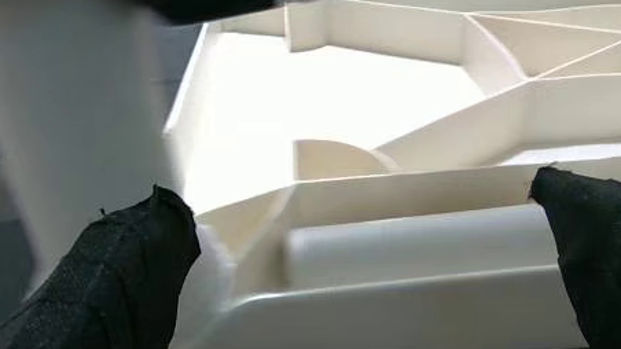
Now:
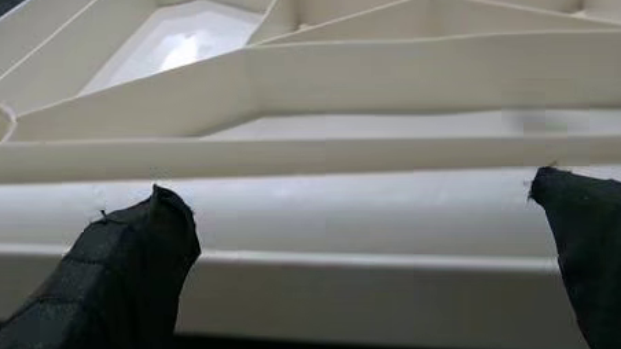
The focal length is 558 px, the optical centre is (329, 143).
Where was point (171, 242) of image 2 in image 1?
on the gripper
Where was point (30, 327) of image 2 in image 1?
on the gripper
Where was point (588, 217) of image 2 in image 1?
on the gripper
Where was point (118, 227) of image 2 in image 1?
on the gripper
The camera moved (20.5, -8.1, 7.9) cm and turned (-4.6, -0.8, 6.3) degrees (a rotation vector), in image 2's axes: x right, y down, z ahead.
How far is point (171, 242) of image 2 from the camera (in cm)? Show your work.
Match in image 1: it moves with the camera, so can't triangulate
Estimated depth ≈ 9.3 cm
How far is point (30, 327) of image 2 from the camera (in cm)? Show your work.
Match in image 1: it moves with the camera, so can't triangulate
Estimated depth ≈ 6.3 cm
